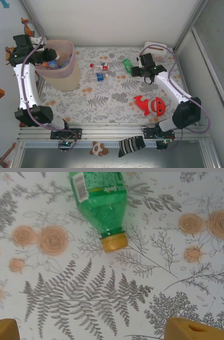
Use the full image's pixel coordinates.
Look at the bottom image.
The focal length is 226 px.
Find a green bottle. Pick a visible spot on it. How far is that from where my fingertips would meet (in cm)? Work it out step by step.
Where the fingertips would meet: at (91, 329), depth ≈ 9.4 cm
Green bottle: at (96, 179), depth ≈ 24.2 cm
Ahead = object depth - fingertip depth = 24.2 - 9.4 = 14.8 cm
Right of the fingertips ≈ 0.5 cm
Down from the fingertips ≈ -10.7 cm
Distance = sqrt(ahead^2 + right^2 + down^2) = sqrt(14.8^2 + 0.5^2 + (-10.7)^2) = 18.3 cm
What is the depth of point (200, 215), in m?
0.283
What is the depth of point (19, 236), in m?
0.299
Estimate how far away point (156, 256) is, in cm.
27.8
